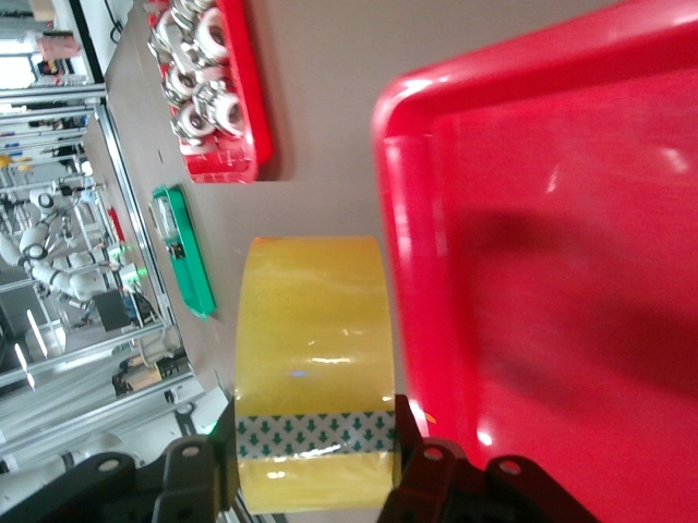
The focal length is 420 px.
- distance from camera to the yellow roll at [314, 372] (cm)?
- 13.7 cm
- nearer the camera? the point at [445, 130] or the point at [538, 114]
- The point at [538, 114]
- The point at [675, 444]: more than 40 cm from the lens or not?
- No
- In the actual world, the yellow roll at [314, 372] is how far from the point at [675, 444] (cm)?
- 17.6 cm
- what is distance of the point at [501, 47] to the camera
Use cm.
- 17.7 cm
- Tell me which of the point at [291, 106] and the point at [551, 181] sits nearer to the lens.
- The point at [551, 181]
